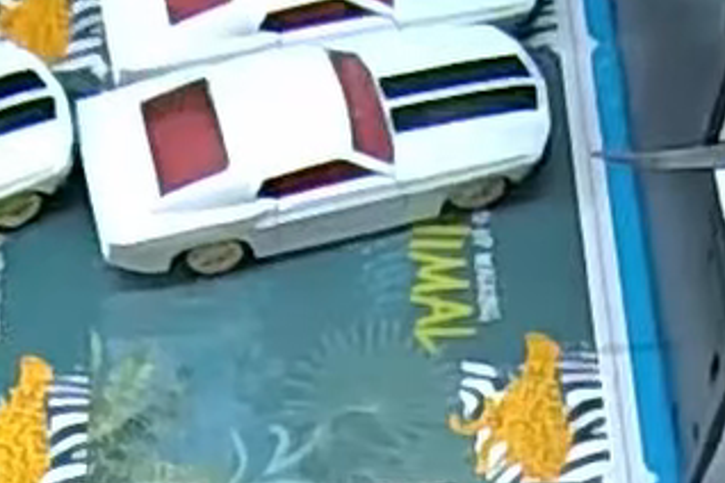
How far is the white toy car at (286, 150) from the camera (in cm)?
43.0
